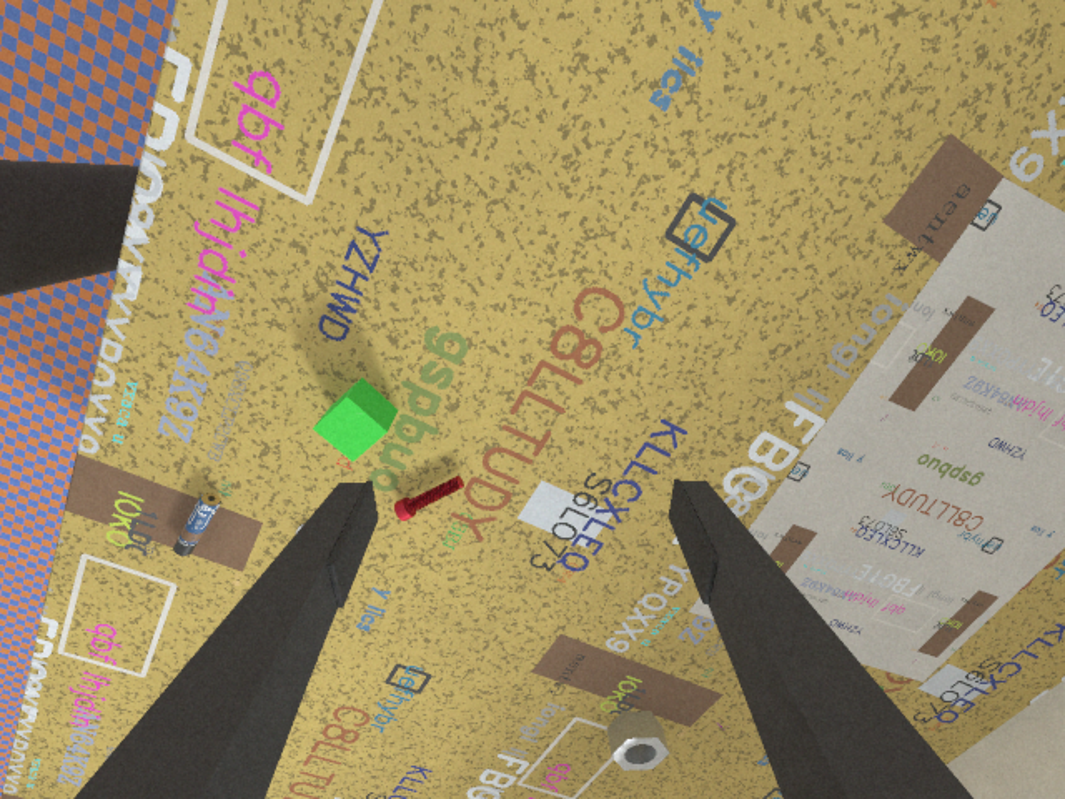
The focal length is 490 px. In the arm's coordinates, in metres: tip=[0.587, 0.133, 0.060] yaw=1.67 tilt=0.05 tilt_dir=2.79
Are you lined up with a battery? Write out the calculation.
Battery: pixel (197, 523)
Spot straight below the gripper: (518, 354)
Gap right in the picture ~ -0.186 m
Gap up in the picture ~ -0.097 m
Picture right, in the arm's axes = (cos(yaw), sin(yaw)) = (cos(1.67), sin(1.67)) = (-0.099, 0.995)
Picture up, in the arm's axes = (-sin(yaw), cos(yaw)) = (-0.995, -0.099)
Move = gap right * picture right + gap up * picture up = -0.186 * (-0.099, 0.995) + (-0.097) * (-0.995, -0.099) = (0.115, -0.175) m
Target = tip + move = (0.587, 0.133) + (0.115, -0.175) = (0.702, -0.042) m
Distance to move = sqrt(0.115**2 + (-0.175)**2) = 0.209 m
Lined up (within 0.02 m)? 0.209 >= 0.02, so no
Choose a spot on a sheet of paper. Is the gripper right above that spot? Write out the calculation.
Sheet of paper: pixel (939, 453)
Spot straight below the gripper: (518, 354)
Gap right in the picture ~ 0.252 m
Gap up in the picture ~ -0.064 m
Picture right, in the arm's axes = (cos(yaw), sin(yaw)) = (cos(1.67), sin(1.67)) = (-0.099, 0.995)
Picture up, in the arm's axes = (-sin(yaw), cos(yaw)) = (-0.995, -0.099)
Move = gap right * picture right + gap up * picture up = 0.252 * (-0.099, 0.995) + (-0.064) * (-0.995, -0.099) = (0.039, 0.257) m
Target = tip + move = (0.587, 0.133) + (0.039, 0.257) = (0.626, 0.390) m
Distance to move = sqrt(0.039**2 + 0.257**2) = 0.260 m
Lined up (within 0.02 m)? 0.260 >= 0.02, so no
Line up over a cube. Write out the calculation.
Cube: pixel (356, 420)
Spot straight below the gripper: (518, 354)
Gap right in the picture ~ -0.080 m
Gap up in the picture ~ -0.025 m
Picture right, in the arm's axes = (cos(yaw), sin(yaw)) = (cos(1.67), sin(1.67)) = (-0.099, 0.995)
Picture up, in the arm's axes = (-sin(yaw), cos(yaw)) = (-0.995, -0.099)
Move = gap right * picture right + gap up * picture up = -0.080 * (-0.099, 0.995) + (-0.025) * (-0.995, -0.099) = (0.033, -0.077) m
Target = tip + move = (0.587, 0.133) + (0.033, -0.077) = (0.620, 0.056) m
Distance to move = sqrt(0.033**2 + (-0.077)**2) = 0.084 m
Lined up already (within 0.02 m)? 0.084 >= 0.02, so no
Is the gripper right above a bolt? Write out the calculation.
Bolt: pixel (426, 498)
Spot straight below the gripper: (518, 354)
Gap right in the picture ~ -0.054 m
Gap up in the picture ~ -0.084 m
Picture right, in the arm's axes = (cos(yaw), sin(yaw)) = (cos(1.67), sin(1.67)) = (-0.099, 0.995)
Picture up, in the arm's axes = (-sin(yaw), cos(yaw)) = (-0.995, -0.099)
Move = gap right * picture right + gap up * picture up = -0.054 * (-0.099, 0.995) + (-0.084) * (-0.995, -0.099) = (0.089, -0.045) m
Target = tip + move = (0.587, 0.133) + (0.089, -0.045) = (0.676, 0.088) m
Distance to move = sqrt(0.089**2 + (-0.045)**2) = 0.100 m
Lined up (within 0.02 m)? 0.100 >= 0.02, so no
